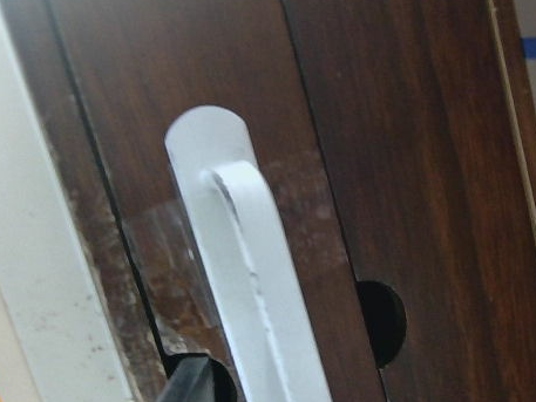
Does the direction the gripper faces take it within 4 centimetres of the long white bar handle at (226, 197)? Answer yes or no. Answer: No.
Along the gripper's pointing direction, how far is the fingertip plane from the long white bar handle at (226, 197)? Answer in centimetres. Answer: Approximately 2.1 centimetres.
